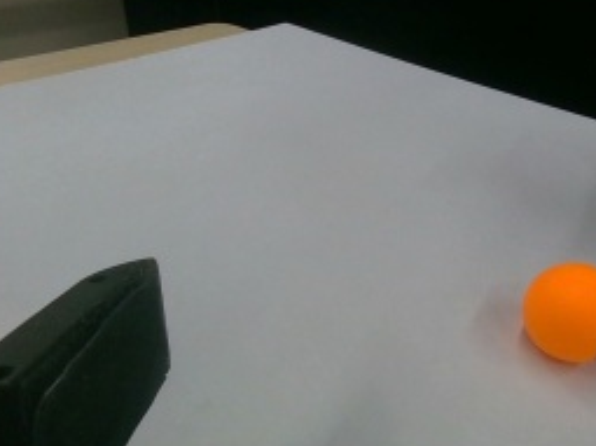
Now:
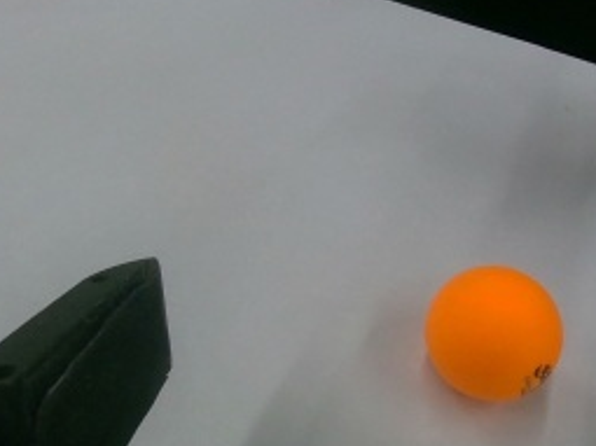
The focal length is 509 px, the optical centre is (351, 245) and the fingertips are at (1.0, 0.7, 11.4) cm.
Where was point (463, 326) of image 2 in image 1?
[553, 299]
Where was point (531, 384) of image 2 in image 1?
out of view
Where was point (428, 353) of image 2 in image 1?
[524, 326]
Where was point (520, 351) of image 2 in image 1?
out of view
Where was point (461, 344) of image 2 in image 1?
[550, 316]
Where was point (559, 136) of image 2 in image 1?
out of view
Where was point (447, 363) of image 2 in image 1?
[539, 332]
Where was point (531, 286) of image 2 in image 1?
out of view
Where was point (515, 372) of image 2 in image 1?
[593, 333]
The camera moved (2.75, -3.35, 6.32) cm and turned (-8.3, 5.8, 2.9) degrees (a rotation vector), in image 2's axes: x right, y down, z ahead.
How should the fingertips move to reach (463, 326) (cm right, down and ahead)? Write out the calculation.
Same point in image 1: (553, 299)
Lens distortion: small
Corrected for the turn = (553, 299) rotated by (8.3, -5.8, -2.9) degrees = (495, 216)
Shift in y = 216 − 326 = -110 px
Pixels from centre = 216 − 245 = -29 px
Depth = (focal length × move down − pixels from centre × move ahead) ÷ shift = (509 × (-3.35) − (-29) × 6.32) ÷ (-110) = (-1705.15 − (-183.28)) ÷ (-110) = -1521.87 ÷ (-110) = 13.8 cm
Right of the camera = (x − centre x) × depth ÷ focal length = (463 − 351) × 13.8 ÷ 509 = 3.0 cm
Down from the camera = (y − centre y) × depth ÷ focal length = (326 − 245) × 13.8 ÷ 509 = 2.2 cm
Offset = (right, down, depth) − fingertips = (3.0, 2.2, 13.8) − (1.0, 0.7, 11.4) = (2.0, 1.5, 2.4) cm
Between the fingers? no
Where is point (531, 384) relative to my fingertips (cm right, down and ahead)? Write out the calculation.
Same point in image 1: out of view, so can't triangulate
Depth ≈ 14.0 cm
Right of the camera = (x − centre x) × depth ÷ focal length = (531 − 351) × 14.0 ÷ 509 = 5.0 cm
Down from the camera = (y − centre y) × depth ÷ focal length = (384 − 245) × 14.0 ÷ 509 = 3.8 cm
Offset = (right, down, depth) − fingertips = (5.0, 3.8, 14.0) − (1.0, 0.7, 11.4) = (4.0, 3.1, 2.6) cm
Between the fingers? no
